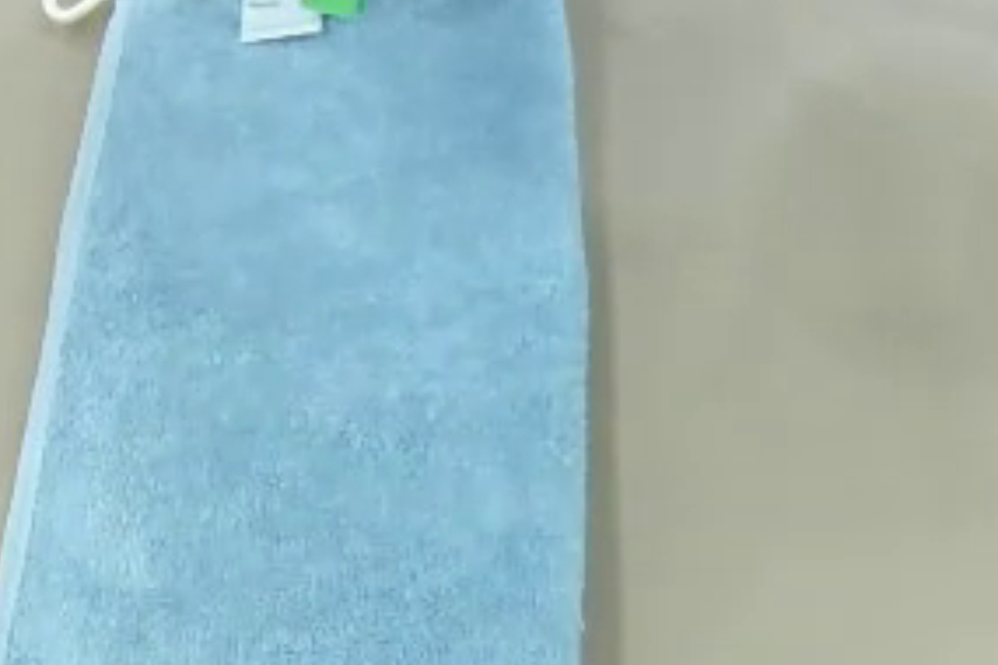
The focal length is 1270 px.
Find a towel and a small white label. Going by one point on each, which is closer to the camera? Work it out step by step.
Towel: at (299, 509), depth ~ 37.0 cm
Small white label: at (274, 15), depth ~ 47.7 cm
Comparison: 37.0 < 47.7
Closer to the camera: towel
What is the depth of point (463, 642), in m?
0.349
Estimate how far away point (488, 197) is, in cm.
42.9
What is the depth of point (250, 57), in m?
0.468
